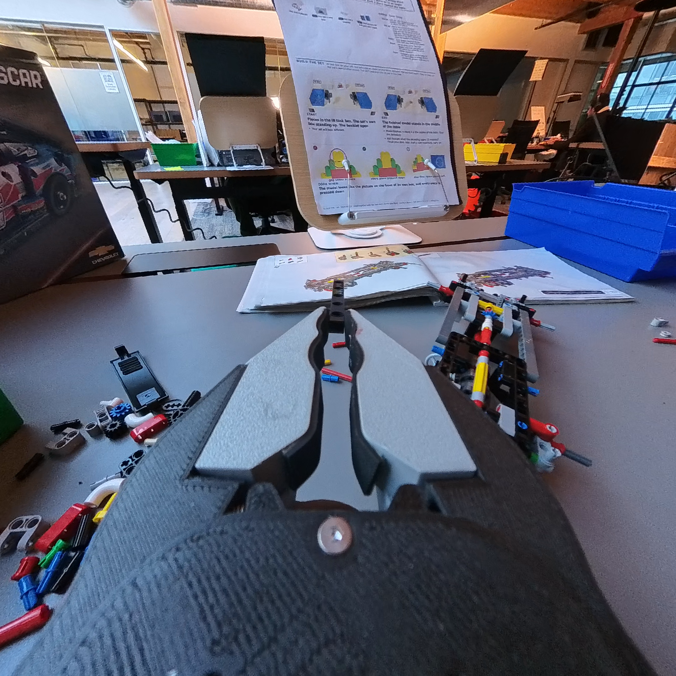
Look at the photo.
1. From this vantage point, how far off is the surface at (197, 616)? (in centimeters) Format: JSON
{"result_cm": 4.1}
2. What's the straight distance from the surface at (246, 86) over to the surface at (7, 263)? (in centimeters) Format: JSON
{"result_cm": 139.2}
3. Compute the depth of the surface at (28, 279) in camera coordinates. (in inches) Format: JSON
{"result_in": 15.1}
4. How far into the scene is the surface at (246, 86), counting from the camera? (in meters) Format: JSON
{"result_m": 1.283}
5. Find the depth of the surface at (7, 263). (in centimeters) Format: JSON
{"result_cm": 36.3}
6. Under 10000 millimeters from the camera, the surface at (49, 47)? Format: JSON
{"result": true}
